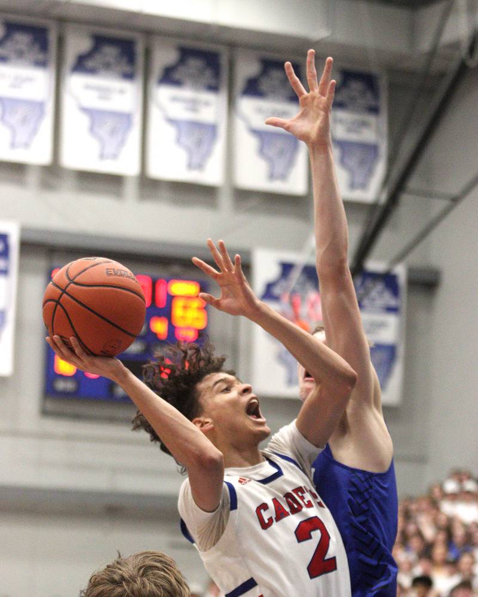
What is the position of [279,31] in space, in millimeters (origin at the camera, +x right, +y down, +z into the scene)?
(554, -3609, 13602)

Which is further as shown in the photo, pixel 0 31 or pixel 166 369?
pixel 0 31

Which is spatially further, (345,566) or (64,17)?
(64,17)

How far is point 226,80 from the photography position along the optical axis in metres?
14.0

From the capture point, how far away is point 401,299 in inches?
557

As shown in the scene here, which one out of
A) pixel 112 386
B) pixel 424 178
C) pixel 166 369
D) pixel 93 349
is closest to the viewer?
pixel 93 349

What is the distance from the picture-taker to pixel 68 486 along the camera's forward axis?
42.0ft

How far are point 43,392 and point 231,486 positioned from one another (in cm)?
985

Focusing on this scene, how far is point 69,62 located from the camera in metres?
13.3

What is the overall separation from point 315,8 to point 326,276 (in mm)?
10865

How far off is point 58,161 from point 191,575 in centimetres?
570

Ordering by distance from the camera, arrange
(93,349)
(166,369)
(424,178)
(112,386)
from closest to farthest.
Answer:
(93,349) → (166,369) → (112,386) → (424,178)

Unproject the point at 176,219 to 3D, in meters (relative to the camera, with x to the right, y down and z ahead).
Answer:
(-0.87, -1.10, 13.91)

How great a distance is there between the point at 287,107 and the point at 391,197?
244cm

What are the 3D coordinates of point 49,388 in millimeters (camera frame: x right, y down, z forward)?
(-2341, 1117, 12430)

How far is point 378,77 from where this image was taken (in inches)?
580

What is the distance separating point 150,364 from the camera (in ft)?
11.7

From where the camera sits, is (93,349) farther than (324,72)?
No

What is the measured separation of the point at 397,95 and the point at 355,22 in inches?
56.6

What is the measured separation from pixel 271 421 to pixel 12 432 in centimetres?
340

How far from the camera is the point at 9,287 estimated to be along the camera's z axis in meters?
12.5

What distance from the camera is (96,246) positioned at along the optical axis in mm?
13203

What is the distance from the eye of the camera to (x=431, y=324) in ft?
48.9
